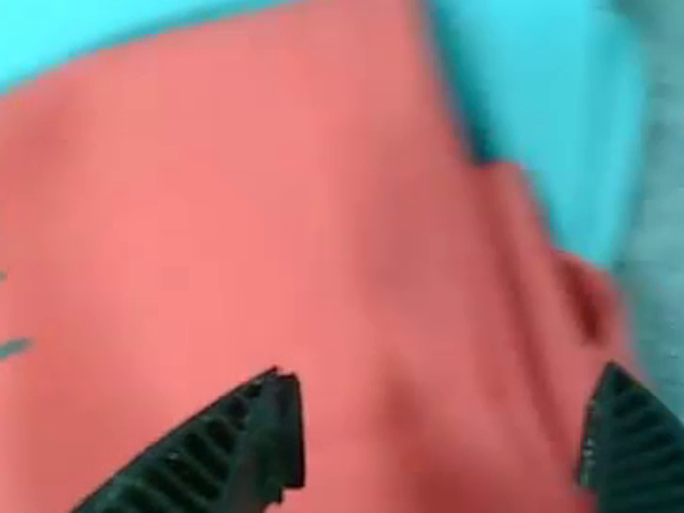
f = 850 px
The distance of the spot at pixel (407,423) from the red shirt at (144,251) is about 6.2 cm.
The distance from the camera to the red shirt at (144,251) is 16.6 cm.
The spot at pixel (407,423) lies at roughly 17.0 cm from the camera.
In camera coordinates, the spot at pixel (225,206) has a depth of 16.4 cm.
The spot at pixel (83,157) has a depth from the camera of 16.2 cm.
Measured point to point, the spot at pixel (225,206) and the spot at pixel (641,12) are 10.0 cm apart.
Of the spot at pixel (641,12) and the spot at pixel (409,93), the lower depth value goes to the spot at pixel (409,93).
